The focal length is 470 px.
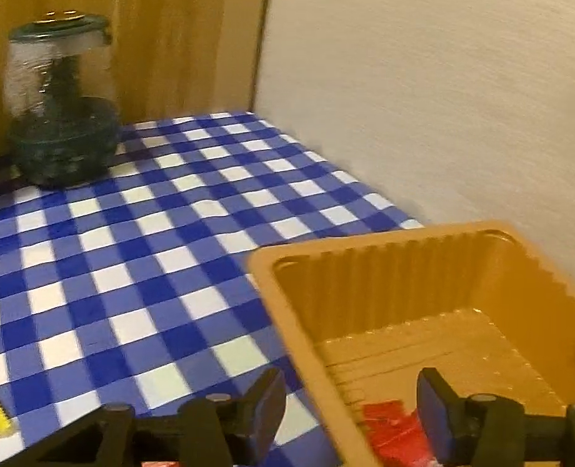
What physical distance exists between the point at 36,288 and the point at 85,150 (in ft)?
0.530

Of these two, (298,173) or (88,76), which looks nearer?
(88,76)

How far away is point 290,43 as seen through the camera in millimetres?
570

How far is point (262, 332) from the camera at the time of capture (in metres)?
0.314

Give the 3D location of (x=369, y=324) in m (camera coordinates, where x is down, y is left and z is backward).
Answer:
(0.064, -0.057, -0.319)

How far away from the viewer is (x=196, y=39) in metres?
0.563

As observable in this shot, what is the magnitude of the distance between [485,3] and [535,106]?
0.101 meters

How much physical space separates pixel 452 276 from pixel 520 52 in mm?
193

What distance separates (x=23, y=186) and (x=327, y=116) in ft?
1.161

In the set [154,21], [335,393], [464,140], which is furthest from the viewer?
[154,21]

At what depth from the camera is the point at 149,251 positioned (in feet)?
1.231

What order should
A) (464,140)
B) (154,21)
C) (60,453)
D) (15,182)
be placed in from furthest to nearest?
(154,21)
(15,182)
(464,140)
(60,453)

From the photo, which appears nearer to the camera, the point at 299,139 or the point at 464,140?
the point at 464,140

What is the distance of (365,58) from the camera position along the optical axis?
0.469 meters

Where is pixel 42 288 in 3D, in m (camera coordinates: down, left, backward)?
(0.039, 0.191, -0.325)

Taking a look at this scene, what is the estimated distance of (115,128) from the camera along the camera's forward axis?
46.1 cm

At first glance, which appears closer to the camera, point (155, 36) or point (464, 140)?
point (464, 140)

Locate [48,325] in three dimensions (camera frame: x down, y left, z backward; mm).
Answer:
(61, 171, -294)

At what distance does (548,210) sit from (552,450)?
307 mm

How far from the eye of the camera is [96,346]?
0.286 m

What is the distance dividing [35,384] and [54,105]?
0.254 m

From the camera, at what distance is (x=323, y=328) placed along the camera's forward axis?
11.99 inches

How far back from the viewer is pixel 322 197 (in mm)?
475
